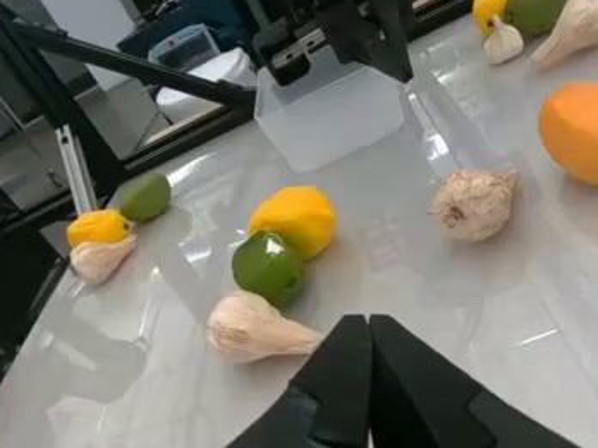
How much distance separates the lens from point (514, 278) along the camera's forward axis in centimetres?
28.3

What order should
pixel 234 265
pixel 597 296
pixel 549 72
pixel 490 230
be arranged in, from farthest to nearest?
pixel 549 72
pixel 234 265
pixel 490 230
pixel 597 296

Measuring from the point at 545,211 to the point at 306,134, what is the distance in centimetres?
23.1

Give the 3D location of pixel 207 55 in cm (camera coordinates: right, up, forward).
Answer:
(-42.0, 77.3, 261.1)

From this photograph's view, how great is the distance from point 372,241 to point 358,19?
17.4 centimetres

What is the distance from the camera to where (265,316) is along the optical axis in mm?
311

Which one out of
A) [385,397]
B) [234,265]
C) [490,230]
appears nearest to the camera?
[385,397]

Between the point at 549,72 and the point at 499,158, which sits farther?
the point at 549,72

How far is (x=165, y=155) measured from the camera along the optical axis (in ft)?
2.455

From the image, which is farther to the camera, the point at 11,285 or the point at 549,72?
the point at 11,285

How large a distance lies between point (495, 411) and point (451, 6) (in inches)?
26.75

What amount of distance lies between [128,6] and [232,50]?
2.485 metres

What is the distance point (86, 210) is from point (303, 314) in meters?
0.442

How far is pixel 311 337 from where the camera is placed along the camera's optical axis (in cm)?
30.9

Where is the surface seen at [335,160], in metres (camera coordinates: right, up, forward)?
(0.033, 0.056, 0.502)

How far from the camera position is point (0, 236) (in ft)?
2.680

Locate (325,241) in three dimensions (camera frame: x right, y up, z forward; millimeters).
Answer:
(18, -12, 377)

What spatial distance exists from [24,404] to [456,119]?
1.310 feet

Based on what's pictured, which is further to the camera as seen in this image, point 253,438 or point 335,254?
point 335,254

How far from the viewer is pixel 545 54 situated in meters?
0.449

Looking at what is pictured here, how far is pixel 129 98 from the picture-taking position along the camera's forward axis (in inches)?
152.70

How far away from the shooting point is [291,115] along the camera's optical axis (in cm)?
47.9

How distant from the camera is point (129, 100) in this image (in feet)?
12.610
